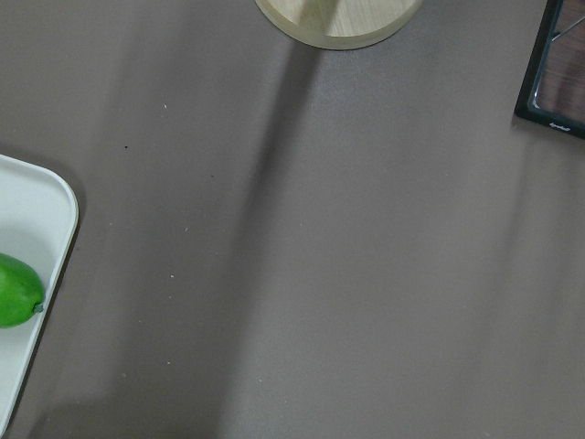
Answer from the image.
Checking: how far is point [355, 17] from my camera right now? Around 324mm.
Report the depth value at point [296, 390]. Around 319mm.
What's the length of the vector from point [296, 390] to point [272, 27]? Around 281mm.
